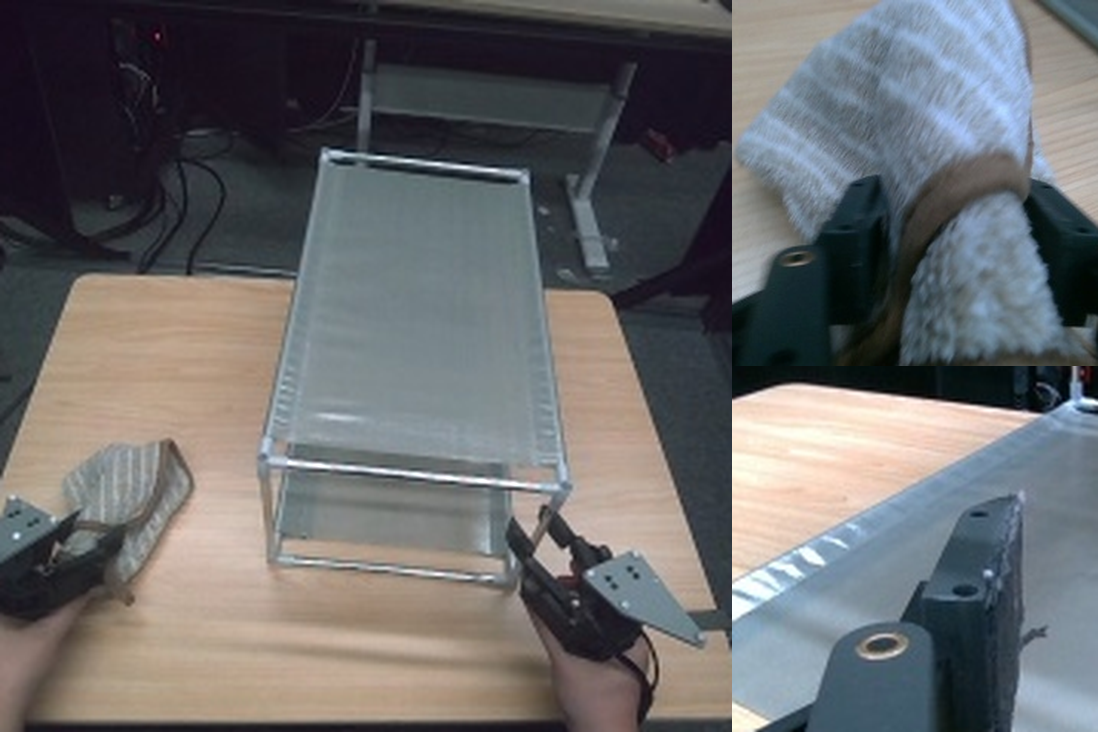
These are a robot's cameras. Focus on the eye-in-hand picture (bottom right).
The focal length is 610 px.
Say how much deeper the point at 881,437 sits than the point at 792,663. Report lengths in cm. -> ~27.3 cm
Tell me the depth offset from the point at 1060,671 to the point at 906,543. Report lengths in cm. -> ~12.2 cm
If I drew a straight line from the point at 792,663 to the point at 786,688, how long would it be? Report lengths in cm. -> ~1.6 cm
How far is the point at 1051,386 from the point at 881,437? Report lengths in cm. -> ~153.0 cm
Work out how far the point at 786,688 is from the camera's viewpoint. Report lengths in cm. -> ~28.6 cm
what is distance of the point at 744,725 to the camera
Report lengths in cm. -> ~27.1 cm
